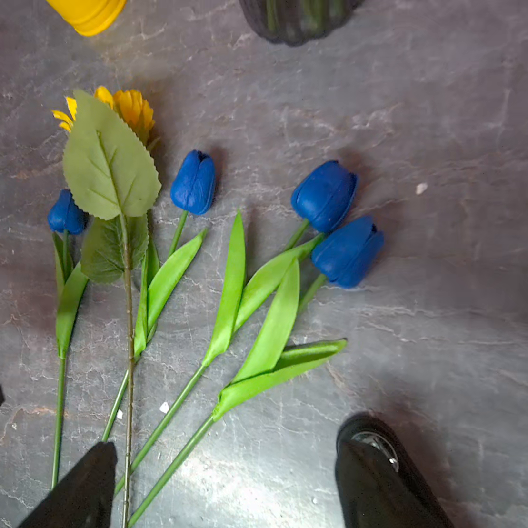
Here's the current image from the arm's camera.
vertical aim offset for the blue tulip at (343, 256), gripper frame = Up 0.013 m.
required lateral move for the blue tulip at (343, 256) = Right.
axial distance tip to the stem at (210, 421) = 0.107 m.
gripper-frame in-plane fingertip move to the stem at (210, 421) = Left 0.010 m and down 0.107 m.
